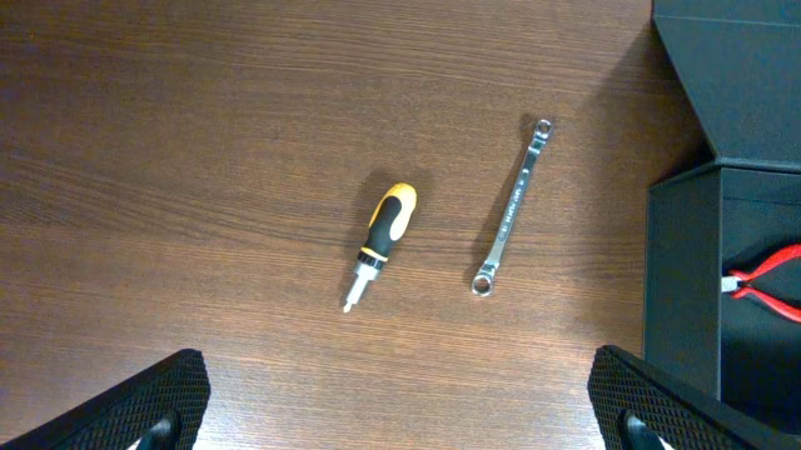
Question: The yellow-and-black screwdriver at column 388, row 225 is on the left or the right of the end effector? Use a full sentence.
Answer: To center on the yellow-and-black screwdriver at column 388, row 225, the arm must translate left.

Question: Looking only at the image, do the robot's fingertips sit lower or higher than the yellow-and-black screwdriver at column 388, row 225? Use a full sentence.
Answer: In the image, the robot's fingertips appear lower than the yellow-and-black screwdriver at column 388, row 225.

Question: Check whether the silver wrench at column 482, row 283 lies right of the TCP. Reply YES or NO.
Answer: YES.

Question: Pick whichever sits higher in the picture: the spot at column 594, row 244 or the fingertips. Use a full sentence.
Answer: In the picture, the spot at column 594, row 244 appears higher than the fingertips.

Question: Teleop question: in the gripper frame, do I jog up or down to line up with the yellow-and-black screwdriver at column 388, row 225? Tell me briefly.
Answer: You'd move down.

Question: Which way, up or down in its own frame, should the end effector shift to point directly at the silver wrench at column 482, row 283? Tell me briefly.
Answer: It's down in the gripper's frame.

